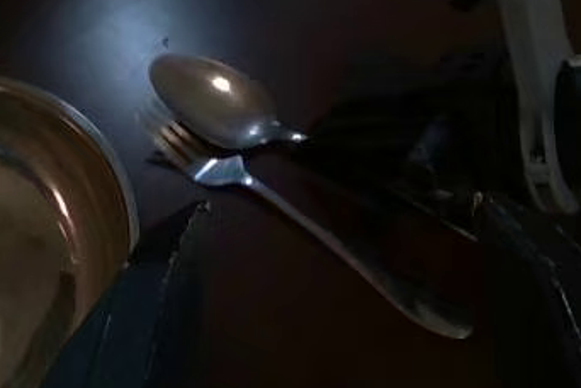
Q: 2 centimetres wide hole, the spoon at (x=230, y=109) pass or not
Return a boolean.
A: false
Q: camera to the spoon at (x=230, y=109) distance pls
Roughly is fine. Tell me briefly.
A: The distance between the lens and the spoon at (x=230, y=109) is 32 centimetres.
